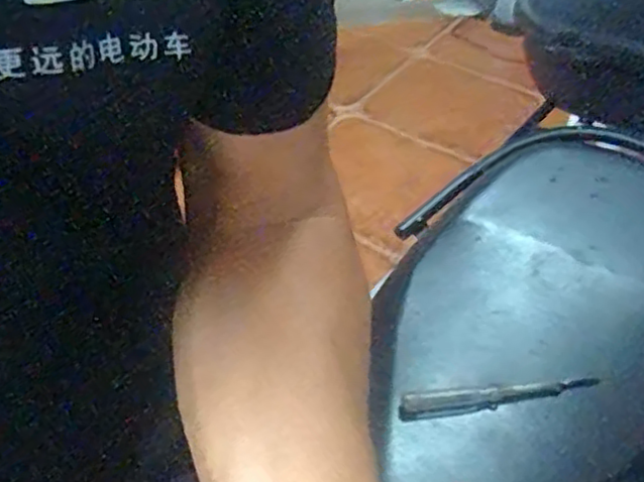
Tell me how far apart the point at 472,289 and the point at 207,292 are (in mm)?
388

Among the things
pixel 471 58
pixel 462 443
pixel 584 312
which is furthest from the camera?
pixel 471 58

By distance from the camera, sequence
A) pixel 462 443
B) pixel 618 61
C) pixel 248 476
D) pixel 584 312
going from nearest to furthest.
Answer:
pixel 248 476 < pixel 462 443 < pixel 584 312 < pixel 618 61

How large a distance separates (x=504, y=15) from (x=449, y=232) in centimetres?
197.5

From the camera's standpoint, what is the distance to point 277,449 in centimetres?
25.2

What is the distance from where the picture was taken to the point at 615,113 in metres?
0.857

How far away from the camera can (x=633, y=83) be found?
0.826m

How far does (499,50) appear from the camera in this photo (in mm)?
2433

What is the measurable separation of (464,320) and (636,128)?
1.325ft

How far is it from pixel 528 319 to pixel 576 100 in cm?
38.9

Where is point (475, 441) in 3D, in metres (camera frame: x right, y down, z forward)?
(0.124, 0.162, 0.556)

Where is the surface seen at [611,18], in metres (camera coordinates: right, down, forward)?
(0.342, -0.263, 0.815)

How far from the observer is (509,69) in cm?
240.5

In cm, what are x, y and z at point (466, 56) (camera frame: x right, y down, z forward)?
(52.6, -66.9, 250.5)

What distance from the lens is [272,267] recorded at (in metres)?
0.308

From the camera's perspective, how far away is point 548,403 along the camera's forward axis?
1.875 ft

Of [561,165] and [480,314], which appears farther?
[561,165]

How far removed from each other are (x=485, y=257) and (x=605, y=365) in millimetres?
148

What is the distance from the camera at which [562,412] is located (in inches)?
22.57

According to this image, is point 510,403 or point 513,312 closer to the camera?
point 510,403

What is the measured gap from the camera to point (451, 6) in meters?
2.626

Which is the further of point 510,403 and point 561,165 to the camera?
point 561,165

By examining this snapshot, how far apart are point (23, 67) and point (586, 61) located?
2.634 ft
